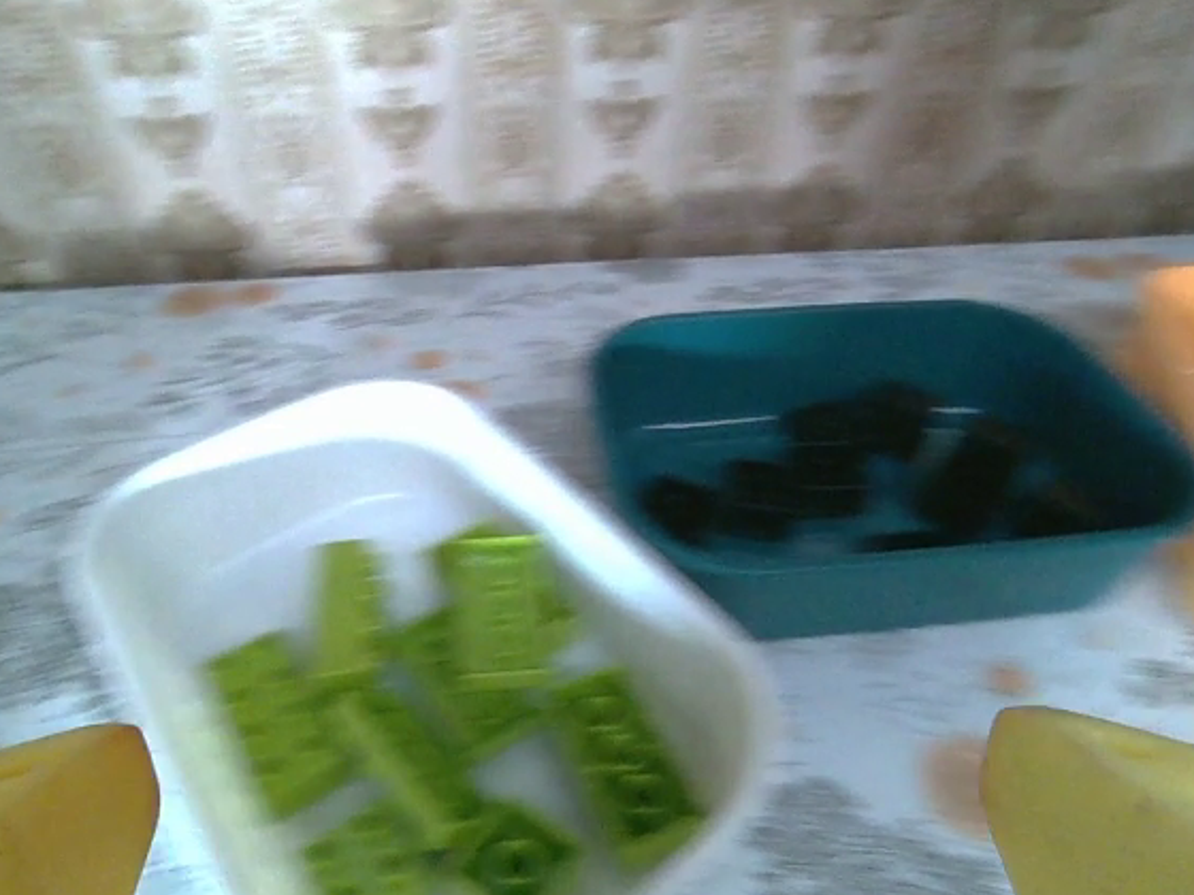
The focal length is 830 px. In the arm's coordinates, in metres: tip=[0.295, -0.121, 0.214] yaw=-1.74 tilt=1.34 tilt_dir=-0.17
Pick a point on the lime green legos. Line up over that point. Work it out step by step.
Lime green legos: pixel (502, 604)
Where the gripper would land: below the picture
Error right in the picture: about -0.020 m
Error up in the picture: about 0.157 m
Picture right, in the arm's axes = (cos(yaw), sin(yaw)) = (cos(-1.74), sin(-1.74)) = (-0.168, -0.986)
Picture up, in the arm's axes = (-sin(yaw), cos(yaw)) = (0.986, -0.168)
Move = error right * picture right + error up * picture up = -0.020 * (-0.168, -0.986) + 0.157 * (0.986, -0.168) = (0.158, -0.007) m
Target = tip + move = (0.295, -0.121) + (0.158, -0.007) = (0.453, -0.128) m
Length of the move = sqrt(0.158^2 + (-0.007)^2) = 0.158 m
Lined up to begin with (within 0.02 m)? 0.158 >= 0.02, so no
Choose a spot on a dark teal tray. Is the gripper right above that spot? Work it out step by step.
Dark teal tray: pixel (864, 582)
Where the gripper would land: below the picture
Error right in the picture: about 0.111 m
Error up in the picture: about 0.150 m
Picture right, in the arm's axes = (cos(yaw), sin(yaw)) = (cos(-1.74), sin(-1.74)) = (-0.168, -0.986)
Picture up, in the arm's axes = (-sin(yaw), cos(yaw)) = (0.986, -0.168)
Move = error right * picture right + error up * picture up = 0.111 * (-0.168, -0.986) + 0.150 * (0.986, -0.168) = (0.129, -0.135) m
Target = tip + move = (0.295, -0.121) + (0.129, -0.135) = (0.424, -0.256) m
Length of the move = sqrt(0.129^2 + (-0.135)^2) = 0.187 m
Lined up (within 0.02 m)? 0.187 >= 0.02, so no
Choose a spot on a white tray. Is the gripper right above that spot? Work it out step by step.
White tray: pixel (203, 518)
Where the gripper would land: below the picture
Error right in the picture: about -0.146 m
Error up in the picture: about 0.199 m
Picture right, in the arm's axes = (cos(yaw), sin(yaw)) = (cos(-1.74), sin(-1.74)) = (-0.168, -0.986)
Picture up, in the arm's axes = (-sin(yaw), cos(yaw)) = (0.986, -0.168)
Move = error right * picture right + error up * picture up = -0.146 * (-0.168, -0.986) + 0.199 * (0.986, -0.168) = (0.221, 0.111) m
Target = tip + move = (0.295, -0.121) + (0.221, 0.111) = (0.516, -0.010) m
Length of the move = sqrt(0.221^2 + 0.111^2) = 0.247 m
Lined up (within 0.02 m)? 0.247 >= 0.02, so no
